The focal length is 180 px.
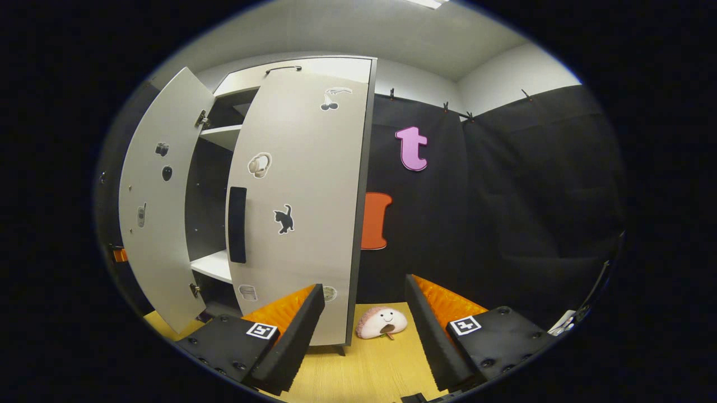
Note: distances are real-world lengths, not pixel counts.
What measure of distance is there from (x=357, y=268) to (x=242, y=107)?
770 mm

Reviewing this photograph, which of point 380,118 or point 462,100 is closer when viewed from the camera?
point 380,118

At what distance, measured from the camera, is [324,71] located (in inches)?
14.57

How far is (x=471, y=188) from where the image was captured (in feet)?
3.30

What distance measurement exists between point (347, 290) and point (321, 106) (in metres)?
0.51

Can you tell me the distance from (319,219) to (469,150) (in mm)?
1189

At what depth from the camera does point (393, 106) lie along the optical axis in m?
1.02

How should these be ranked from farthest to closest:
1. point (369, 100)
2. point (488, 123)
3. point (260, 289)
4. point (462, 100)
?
point (462, 100) > point (488, 123) > point (369, 100) > point (260, 289)

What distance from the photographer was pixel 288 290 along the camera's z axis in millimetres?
345

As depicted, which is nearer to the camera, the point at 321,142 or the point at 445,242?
the point at 321,142

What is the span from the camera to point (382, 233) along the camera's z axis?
92.5 centimetres

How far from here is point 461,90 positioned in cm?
149.2

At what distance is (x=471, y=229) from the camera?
0.97 meters

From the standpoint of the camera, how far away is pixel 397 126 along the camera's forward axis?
1.00 metres

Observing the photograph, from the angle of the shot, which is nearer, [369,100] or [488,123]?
[369,100]

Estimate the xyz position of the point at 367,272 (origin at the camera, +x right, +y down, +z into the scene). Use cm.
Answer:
(4.0, 40.7, 90.5)

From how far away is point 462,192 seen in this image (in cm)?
101.5

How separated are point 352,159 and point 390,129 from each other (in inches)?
29.56

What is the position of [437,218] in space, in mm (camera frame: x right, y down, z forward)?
(459, 85, 987)

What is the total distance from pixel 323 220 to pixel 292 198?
0.08 m

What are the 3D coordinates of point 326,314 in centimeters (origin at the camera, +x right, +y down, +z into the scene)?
(-8.6, 31.9, 37.6)

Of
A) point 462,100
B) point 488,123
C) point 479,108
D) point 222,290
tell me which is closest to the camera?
point 222,290

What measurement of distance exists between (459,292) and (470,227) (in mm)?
508
